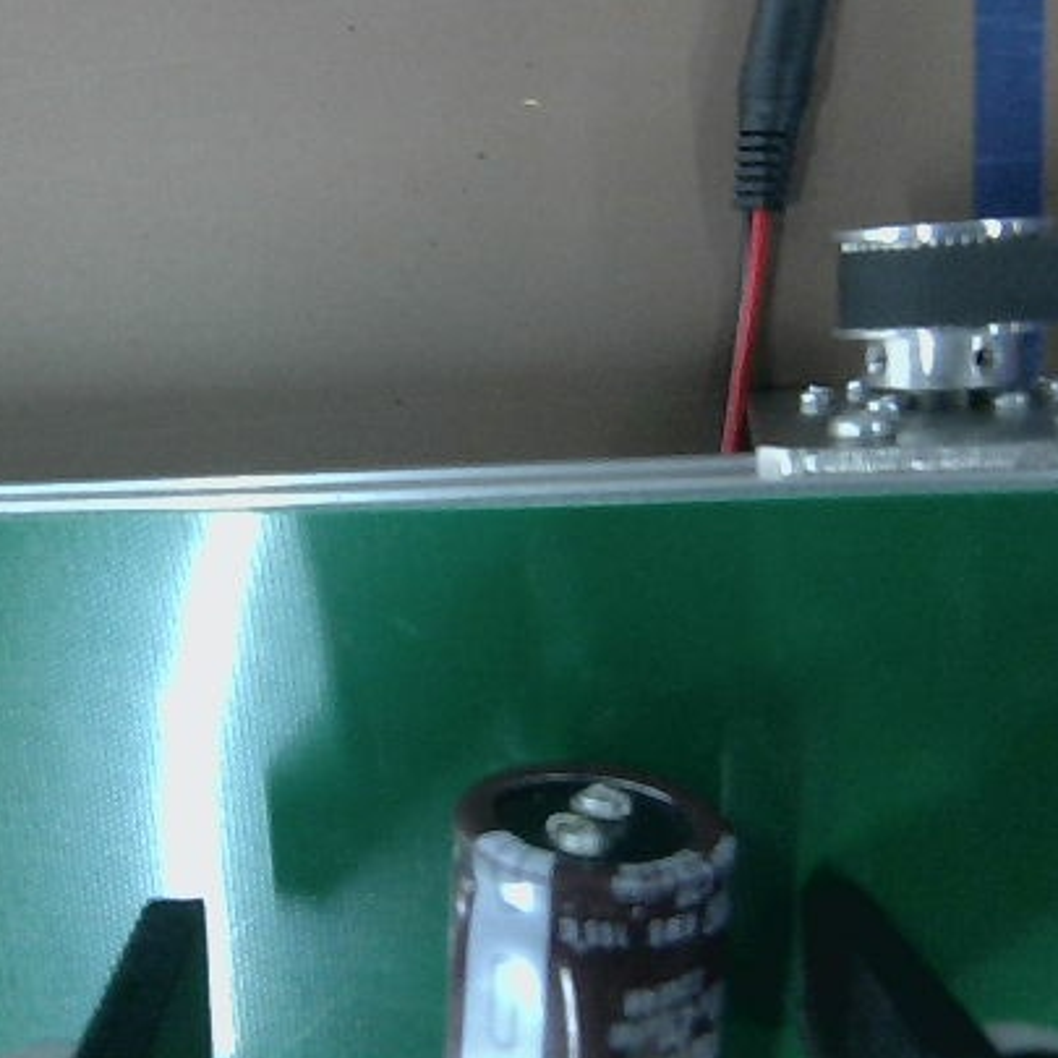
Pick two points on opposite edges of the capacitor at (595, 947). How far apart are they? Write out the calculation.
True span ≈ 2.8 cm
Edge pixels: (451, 941), (728, 953)
Apparent span = √((728 − 451)² + (953 − 941)²) = 277 px
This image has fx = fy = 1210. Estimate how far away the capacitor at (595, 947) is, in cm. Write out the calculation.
Distance from the camera = focal length × true span ÷ apparent span = 1210 × 2.8 ÷ 277 = 12.2 cm
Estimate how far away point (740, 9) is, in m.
0.190
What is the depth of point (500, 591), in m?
0.146
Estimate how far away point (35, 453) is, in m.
0.230
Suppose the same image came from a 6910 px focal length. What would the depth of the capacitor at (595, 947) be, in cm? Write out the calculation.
Distance from the camera = focal length × true span ÷ apparent span = 6910 × 2.8 ÷ 277 = 69.8 cm
